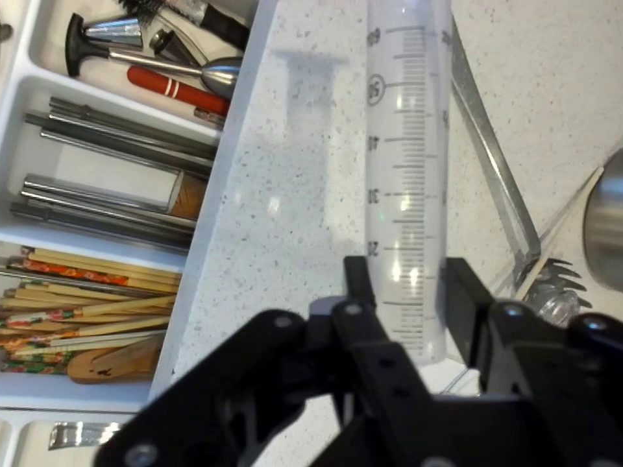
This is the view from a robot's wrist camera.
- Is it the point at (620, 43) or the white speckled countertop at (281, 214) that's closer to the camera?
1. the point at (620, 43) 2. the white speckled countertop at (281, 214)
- 2
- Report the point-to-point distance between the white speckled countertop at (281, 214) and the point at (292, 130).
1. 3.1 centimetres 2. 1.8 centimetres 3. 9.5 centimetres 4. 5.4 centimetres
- 4
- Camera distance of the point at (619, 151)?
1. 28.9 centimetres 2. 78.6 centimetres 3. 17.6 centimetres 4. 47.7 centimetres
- 4
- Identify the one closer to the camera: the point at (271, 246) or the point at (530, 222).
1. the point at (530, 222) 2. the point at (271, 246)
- 2
